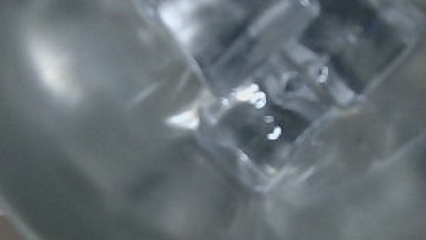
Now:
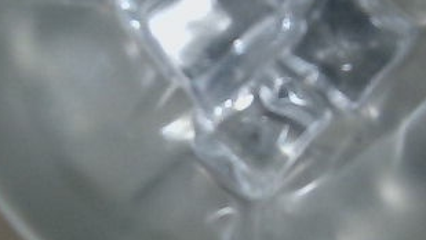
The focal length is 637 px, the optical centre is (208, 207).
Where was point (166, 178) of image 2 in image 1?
moved
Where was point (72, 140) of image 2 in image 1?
moved
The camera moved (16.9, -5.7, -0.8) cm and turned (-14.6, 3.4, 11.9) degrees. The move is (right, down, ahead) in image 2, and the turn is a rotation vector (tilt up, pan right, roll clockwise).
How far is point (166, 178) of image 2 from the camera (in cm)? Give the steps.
Match in image 1: it moved, so can't triangulate
Depth ≈ 10.5 cm
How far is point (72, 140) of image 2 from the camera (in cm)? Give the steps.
Match in image 1: it moved, so can't triangulate
Depth ≈ 10.7 cm
